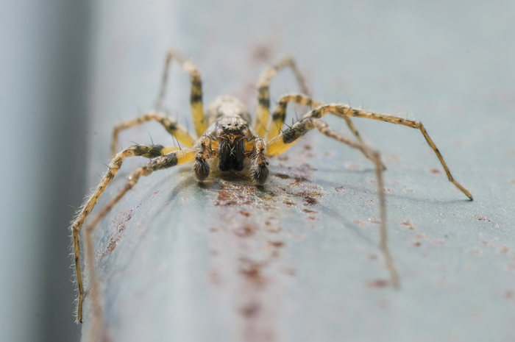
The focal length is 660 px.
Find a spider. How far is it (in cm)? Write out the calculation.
Position in the image: (232, 149)
Edge pixels: (82, 205), (421, 123)
Span in pixels = sqrt((421 - 82)^2 + (205 - 123)^2) = 349 px
Physical span ≈ 2.2 cm
Depth = focal length * physical span / span in pixels = 660 * 2.2 / 349 = 4.2 cm
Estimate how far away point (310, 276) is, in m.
0.03
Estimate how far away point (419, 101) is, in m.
0.05
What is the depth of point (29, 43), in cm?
5.0
